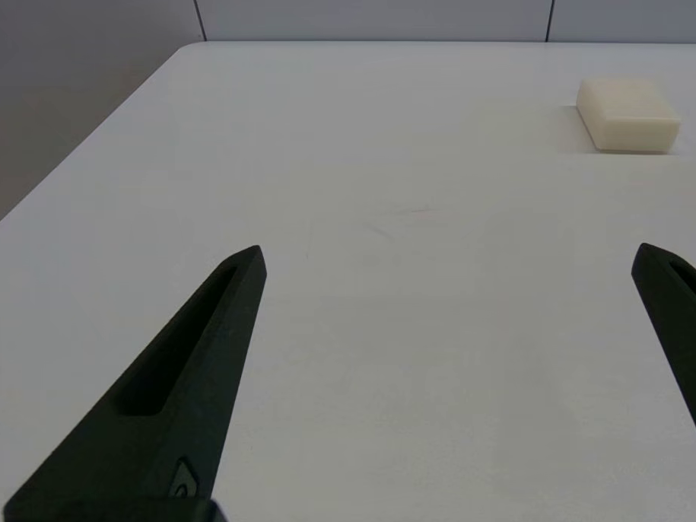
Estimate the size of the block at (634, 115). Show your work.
Real size ≈ 7.7 cm
Edges: (579, 113), (679, 117)
Size in the image = sqrt((679 - 579)^2 + (117 - 113)^2) = 100 px
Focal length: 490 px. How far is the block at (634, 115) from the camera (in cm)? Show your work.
Depth = focal length * real size / size in the image = 490 * 7.7 / 100 = 37.7 cm
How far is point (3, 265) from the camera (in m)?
0.288
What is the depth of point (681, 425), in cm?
21.3
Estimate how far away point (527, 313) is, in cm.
26.1
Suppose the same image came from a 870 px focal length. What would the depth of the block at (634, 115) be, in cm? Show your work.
Depth = focal length * real size / size in the image = 870 * 7.7 / 100 = 67.0 cm
